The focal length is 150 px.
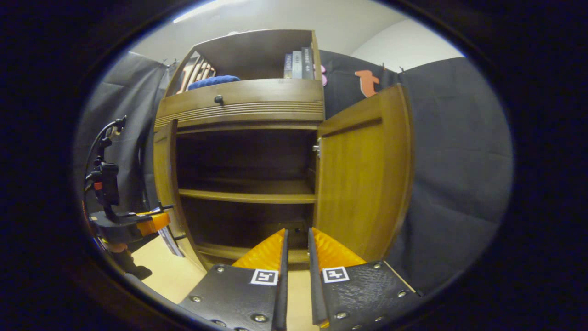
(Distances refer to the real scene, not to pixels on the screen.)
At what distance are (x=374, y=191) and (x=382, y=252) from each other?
8.2 centimetres

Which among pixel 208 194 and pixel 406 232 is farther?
pixel 406 232

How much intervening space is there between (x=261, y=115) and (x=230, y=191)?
0.909 ft

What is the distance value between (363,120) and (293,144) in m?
0.535

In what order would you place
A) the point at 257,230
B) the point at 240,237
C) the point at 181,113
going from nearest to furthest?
the point at 181,113, the point at 240,237, the point at 257,230

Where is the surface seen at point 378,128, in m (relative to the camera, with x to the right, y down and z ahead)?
(0.093, -0.051, 0.137)

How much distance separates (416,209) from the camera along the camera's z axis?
0.649 meters

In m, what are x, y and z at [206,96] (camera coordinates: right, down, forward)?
(-0.257, -0.240, 0.321)

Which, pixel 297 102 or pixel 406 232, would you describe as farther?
pixel 406 232

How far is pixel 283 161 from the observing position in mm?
694

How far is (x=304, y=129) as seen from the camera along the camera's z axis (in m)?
0.367

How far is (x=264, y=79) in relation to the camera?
329 millimetres

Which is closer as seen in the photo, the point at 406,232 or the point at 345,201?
the point at 345,201

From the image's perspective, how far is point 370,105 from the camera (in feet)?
0.473

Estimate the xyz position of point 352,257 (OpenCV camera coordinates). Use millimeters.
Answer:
(42, 72, 81)

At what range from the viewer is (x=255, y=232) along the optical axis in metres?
0.630

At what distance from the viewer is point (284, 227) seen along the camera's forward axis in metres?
0.697

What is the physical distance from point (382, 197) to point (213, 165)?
0.740 meters

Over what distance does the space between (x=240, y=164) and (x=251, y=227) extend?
366 mm

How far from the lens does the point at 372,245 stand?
5.28 inches

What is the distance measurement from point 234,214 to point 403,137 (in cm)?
84.0

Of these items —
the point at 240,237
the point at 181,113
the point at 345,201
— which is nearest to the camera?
the point at 345,201

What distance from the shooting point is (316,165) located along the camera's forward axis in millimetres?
376
